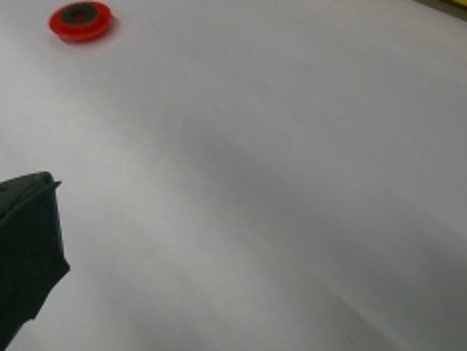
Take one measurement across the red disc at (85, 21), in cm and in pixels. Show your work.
Physical span ≈ 2.8 cm
Edge pixels: (50, 21), (110, 21)
Span in the image = 110 - 50 = 60 px
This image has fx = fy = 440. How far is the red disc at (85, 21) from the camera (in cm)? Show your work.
Distance from the camera = focal length · physical span / span in the image = 440 · 2.8 / 60 = 20.5 cm
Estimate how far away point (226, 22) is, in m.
0.208
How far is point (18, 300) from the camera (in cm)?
7.5
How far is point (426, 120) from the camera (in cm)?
16.8
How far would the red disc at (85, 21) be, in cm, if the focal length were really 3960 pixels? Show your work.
Distance from the camera = focal length · physical span / span in the image = 3960 · 2.8 / 60 = 184.8 cm
